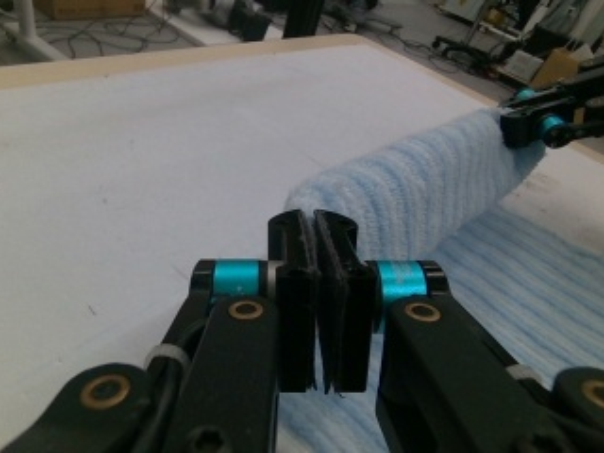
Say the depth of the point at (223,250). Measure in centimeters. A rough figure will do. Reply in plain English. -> The camera is separated from the point at (223,250) by 21 centimeters.
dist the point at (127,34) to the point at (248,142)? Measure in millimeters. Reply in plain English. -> The straight-line distance between the point at (127,34) and the point at (248,142) is 2122 millimeters.
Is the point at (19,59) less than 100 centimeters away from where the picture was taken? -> no
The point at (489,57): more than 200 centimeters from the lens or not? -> yes
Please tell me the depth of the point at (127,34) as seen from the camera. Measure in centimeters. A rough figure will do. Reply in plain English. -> From the lens, the point at (127,34) is about 201 centimeters away.
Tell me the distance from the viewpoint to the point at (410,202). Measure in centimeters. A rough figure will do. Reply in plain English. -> The camera sees the point at (410,202) at a depth of 19 centimeters.
